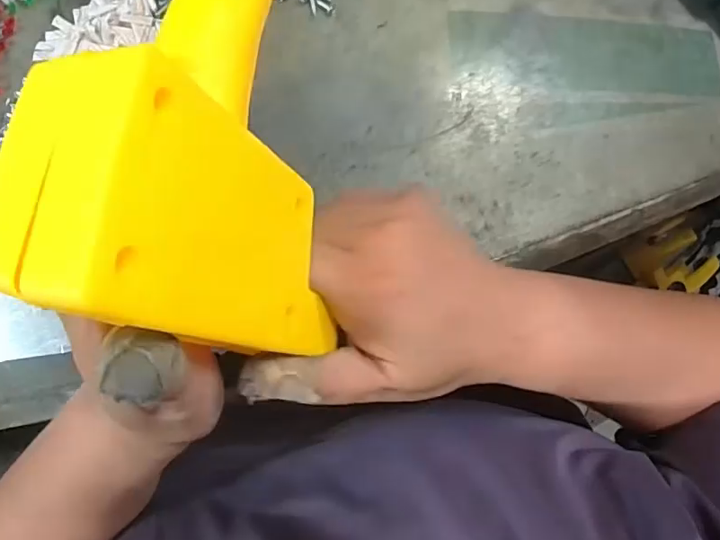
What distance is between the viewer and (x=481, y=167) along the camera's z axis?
1.022 ft

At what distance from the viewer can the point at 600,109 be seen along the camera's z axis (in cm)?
31.6

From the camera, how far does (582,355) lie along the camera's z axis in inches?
9.49

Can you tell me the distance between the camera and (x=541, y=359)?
9.32 inches

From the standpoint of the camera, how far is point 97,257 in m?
0.097

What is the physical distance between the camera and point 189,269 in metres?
0.135

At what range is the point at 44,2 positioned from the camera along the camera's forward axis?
29.8 centimetres

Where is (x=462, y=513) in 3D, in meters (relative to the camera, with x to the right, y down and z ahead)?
(0.038, 0.098, 0.201)

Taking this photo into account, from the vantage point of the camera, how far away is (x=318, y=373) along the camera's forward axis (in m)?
0.188

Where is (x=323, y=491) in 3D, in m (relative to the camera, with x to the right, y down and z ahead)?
(-0.016, 0.096, 0.226)

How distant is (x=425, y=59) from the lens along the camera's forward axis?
1.015ft

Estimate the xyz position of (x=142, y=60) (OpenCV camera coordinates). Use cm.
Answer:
(-4.6, -4.2, 10.2)
